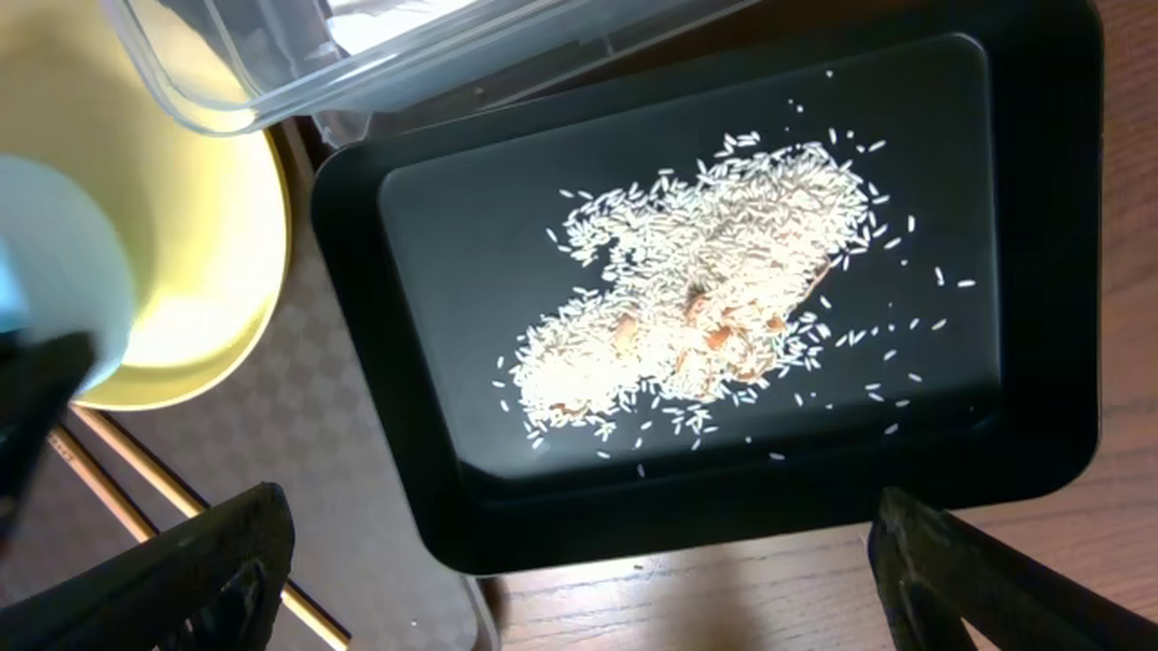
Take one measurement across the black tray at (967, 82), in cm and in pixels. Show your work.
Actual size ≈ 27.7 cm
Edges: (355, 342), (1098, 235)
Size in pixels = sqrt((1098 - 355)^2 + (342 - 235)^2) = 751 px
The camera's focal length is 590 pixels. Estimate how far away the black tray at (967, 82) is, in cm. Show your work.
Depth = focal length * actual size / size in pixels = 590 * 27.7 / 751 = 21.8 cm
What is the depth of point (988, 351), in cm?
24.9
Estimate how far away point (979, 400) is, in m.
0.255
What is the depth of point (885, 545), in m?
0.092
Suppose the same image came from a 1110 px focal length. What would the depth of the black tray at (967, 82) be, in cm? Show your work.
Depth = focal length * actual size / size in pixels = 1110 * 27.7 / 751 = 40.9 cm
